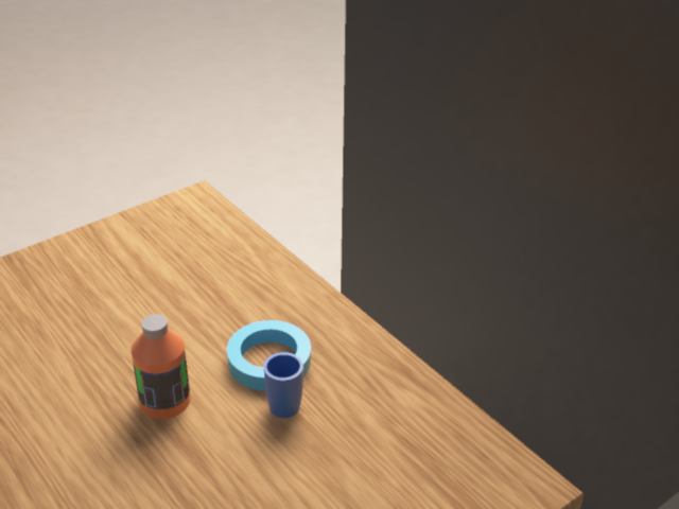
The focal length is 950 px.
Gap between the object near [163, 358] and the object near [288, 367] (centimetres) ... 10
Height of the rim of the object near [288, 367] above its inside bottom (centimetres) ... 6
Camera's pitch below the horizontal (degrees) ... 37
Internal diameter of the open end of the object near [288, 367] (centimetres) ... 4
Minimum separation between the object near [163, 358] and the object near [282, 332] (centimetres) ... 6
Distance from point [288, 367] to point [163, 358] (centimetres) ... 16
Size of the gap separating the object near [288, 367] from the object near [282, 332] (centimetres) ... 1
